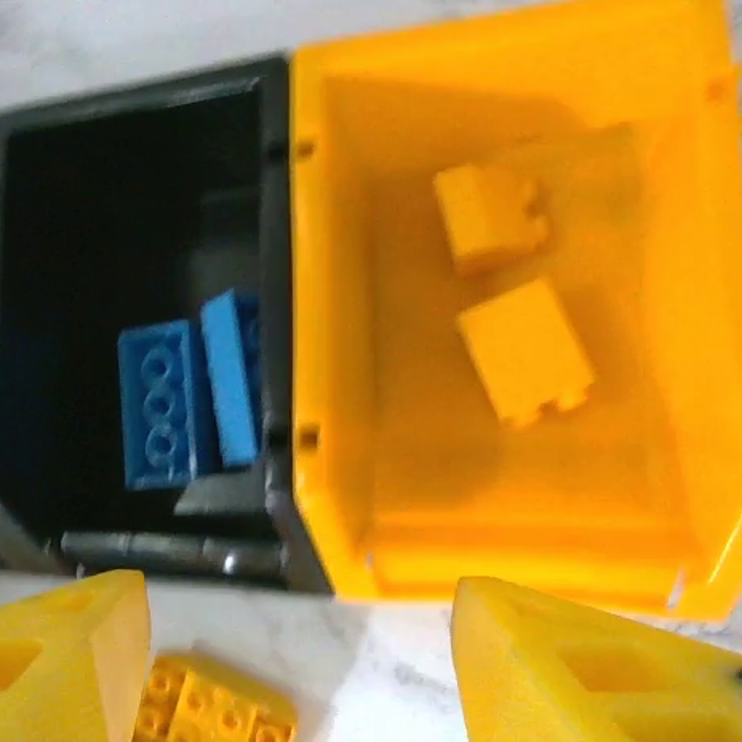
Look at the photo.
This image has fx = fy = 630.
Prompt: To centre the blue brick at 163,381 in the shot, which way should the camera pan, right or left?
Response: left

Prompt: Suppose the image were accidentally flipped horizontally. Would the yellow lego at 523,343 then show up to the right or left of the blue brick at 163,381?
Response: left

